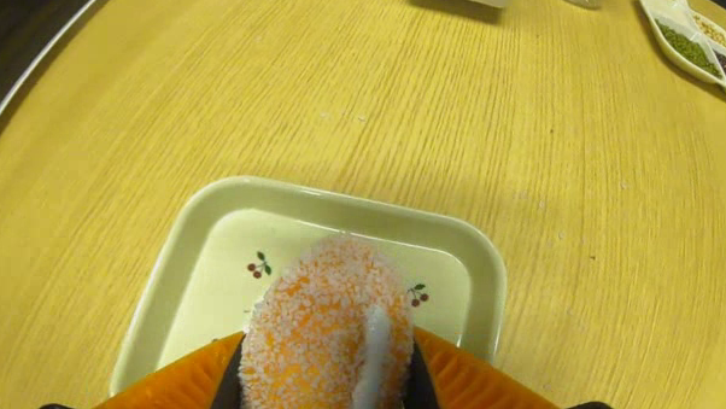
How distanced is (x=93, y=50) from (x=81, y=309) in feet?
0.787

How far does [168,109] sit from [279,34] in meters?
0.098

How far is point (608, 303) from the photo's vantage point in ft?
0.519

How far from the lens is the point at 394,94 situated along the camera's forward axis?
214mm

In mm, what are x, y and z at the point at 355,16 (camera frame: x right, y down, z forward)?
(-3, -154, 250)

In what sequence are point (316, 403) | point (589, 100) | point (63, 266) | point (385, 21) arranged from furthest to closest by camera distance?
point (385, 21) > point (589, 100) > point (63, 266) > point (316, 403)

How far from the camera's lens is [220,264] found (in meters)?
0.167

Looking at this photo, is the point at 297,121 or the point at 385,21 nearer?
the point at 297,121

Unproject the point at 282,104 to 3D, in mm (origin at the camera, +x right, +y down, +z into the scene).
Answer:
(-45, -65, 210)

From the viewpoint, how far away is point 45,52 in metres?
0.218

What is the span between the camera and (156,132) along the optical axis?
0.655 feet

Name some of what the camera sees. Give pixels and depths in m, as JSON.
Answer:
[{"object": "wooden table", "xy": [573, 194], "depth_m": 0.184}, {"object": "pale square plate", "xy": [224, 266], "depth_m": 0.167}, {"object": "orange sugar-coated bun", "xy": [325, 351], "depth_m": 0.108}]

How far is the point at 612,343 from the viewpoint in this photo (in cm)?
15.0

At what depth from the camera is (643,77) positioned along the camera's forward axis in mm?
229

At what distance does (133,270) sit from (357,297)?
0.119 m

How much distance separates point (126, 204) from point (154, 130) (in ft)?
0.180

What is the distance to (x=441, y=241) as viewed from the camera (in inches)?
6.67

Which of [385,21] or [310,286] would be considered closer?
[310,286]
